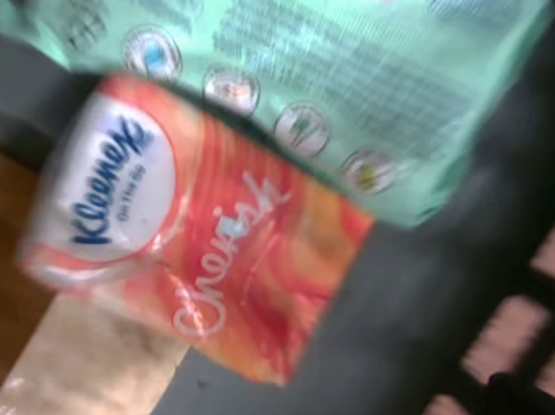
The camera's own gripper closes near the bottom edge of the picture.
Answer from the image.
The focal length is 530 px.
Across and up/down, how far is the teal packet at <343, 25> from where the TCP is pointing?
Options: right: 2.6 cm, down: 5.8 cm | left: 2.6 cm, up: 5.8 cm | right: 2.6 cm, up: 5.8 cm | left: 2.6 cm, down: 5.8 cm
right: 2.6 cm, up: 5.8 cm
How far in front of the end effector tip, along its axis, is the teal packet at <343, 25>?
Options: 3.0 cm | 4.9 cm
4.9 cm
